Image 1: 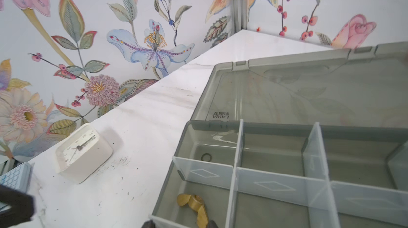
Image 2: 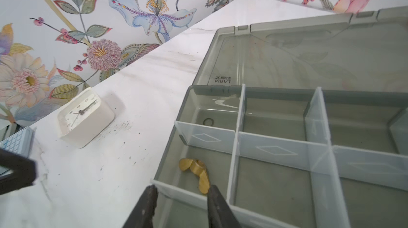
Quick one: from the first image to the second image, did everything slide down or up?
up
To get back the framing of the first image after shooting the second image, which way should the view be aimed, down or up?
up
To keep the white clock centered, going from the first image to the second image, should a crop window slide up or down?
up
